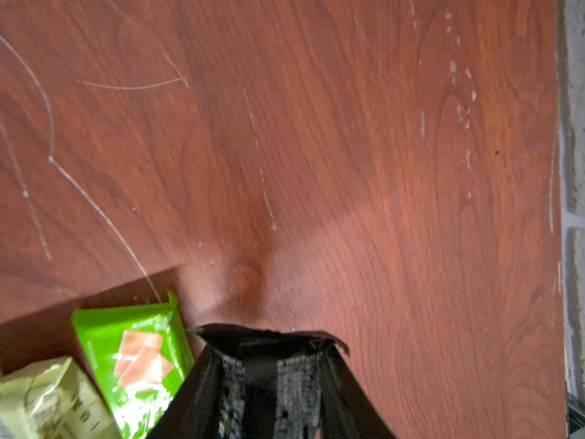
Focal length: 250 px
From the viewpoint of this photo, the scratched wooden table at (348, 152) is 5.0 inches away.
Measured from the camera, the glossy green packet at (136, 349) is 4.2 inches away.
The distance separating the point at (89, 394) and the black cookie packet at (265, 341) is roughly 4.6 inches.
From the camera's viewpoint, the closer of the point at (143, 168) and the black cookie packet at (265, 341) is the black cookie packet at (265, 341).
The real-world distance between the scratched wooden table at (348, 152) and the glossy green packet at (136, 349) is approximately 5.3 inches.
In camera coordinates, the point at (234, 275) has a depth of 5.0 inches.
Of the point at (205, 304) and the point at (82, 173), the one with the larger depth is the point at (205, 304).
